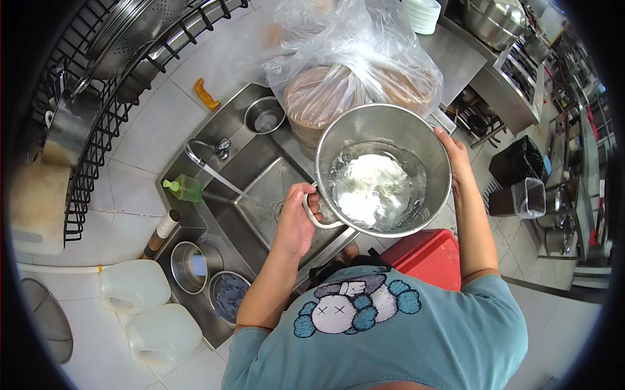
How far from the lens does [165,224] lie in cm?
47.0

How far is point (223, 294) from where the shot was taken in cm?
53.4

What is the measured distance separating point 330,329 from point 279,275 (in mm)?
134

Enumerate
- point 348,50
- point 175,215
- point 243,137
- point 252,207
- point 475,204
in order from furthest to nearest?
point 252,207, point 243,137, point 175,215, point 348,50, point 475,204

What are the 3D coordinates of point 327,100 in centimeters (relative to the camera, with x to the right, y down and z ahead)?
(2.3, -20.8, 40.3)

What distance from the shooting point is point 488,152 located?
4.166ft

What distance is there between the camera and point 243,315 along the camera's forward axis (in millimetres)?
333

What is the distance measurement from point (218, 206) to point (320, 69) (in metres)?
0.643

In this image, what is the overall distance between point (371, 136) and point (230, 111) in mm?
495

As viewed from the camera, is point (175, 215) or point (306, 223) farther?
point (175, 215)

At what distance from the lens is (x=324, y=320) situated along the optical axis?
0.806 feet

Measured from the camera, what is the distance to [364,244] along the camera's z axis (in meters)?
1.438

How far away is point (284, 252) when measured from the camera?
0.309 meters

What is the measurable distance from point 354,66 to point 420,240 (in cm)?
90.4

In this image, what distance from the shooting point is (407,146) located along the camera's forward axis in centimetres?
47.0

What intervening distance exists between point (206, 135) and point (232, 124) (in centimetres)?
11.5

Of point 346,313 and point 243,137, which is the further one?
point 243,137

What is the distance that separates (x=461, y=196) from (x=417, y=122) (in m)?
0.175

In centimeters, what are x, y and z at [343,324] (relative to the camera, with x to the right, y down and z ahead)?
(3.7, 17.8, 23.3)

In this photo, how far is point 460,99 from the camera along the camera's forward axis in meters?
1.177

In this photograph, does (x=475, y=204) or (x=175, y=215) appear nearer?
(x=475, y=204)

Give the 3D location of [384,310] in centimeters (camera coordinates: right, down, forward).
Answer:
(9.4, 16.0, 23.4)

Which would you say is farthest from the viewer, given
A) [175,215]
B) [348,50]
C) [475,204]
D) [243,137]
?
[243,137]
